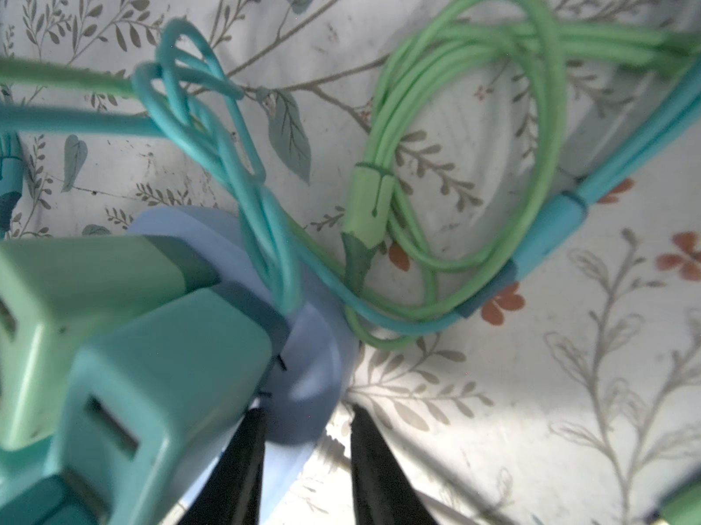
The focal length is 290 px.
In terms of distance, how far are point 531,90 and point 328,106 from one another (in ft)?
0.203

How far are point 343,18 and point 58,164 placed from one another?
0.169 metres

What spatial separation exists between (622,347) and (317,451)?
0.109 meters

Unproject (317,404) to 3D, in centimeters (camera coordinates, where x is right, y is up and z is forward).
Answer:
(-1.0, -3.9, 8.8)

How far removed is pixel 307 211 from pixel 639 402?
0.376 feet

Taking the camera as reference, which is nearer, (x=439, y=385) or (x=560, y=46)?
(x=560, y=46)

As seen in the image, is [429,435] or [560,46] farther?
[429,435]

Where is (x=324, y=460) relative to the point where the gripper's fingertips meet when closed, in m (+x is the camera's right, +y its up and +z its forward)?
(0.003, -0.030, 0.032)

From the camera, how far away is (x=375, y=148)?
98mm

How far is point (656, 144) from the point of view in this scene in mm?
86

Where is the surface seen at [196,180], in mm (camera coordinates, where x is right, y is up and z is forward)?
(-69, 34, 123)

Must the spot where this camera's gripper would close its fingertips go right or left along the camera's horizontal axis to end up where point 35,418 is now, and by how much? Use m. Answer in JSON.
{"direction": "left", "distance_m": 0.052}

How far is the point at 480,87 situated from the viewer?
0.314 ft

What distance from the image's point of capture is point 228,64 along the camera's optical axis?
0.113 metres

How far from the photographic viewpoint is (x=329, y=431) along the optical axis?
0.123 m

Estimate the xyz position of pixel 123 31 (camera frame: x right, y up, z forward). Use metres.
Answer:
(-0.106, 0.102, 0.122)

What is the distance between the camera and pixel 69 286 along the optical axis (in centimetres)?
5.3

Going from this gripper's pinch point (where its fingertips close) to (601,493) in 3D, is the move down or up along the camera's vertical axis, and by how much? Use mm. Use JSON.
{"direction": "down", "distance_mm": 18}

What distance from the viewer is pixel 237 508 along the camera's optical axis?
0.058 metres

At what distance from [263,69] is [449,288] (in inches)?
4.07

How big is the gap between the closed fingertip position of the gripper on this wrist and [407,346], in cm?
4.3

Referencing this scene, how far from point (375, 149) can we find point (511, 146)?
0.132 feet

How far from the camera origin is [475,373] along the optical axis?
107 millimetres

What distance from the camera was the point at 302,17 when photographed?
0.104m
